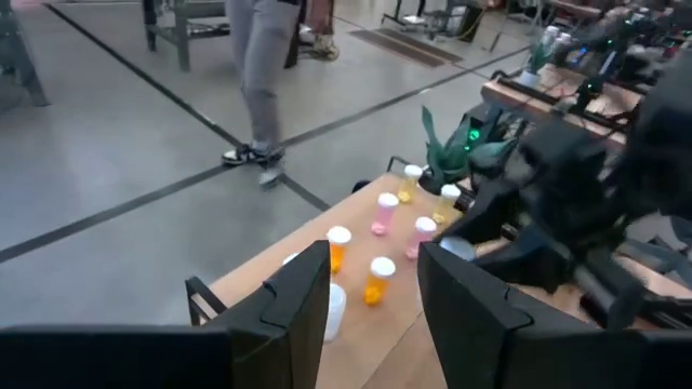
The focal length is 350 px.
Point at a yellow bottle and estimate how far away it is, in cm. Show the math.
Pixel: (412, 171)
Endpoints: (405, 203), (414, 166)
Span in the image = sqrt((414 - 405)^2 + (203 - 166)^2) = 38 px
True span: about 6.5 cm
Distance = focal length * true span / span in the image = 350 * 6.5 / 38 = 59.9 cm
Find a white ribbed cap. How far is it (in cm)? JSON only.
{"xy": [387, 200], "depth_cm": 48.5}
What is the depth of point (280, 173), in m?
2.223
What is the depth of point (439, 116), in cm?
337.9
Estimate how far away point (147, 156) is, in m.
2.131
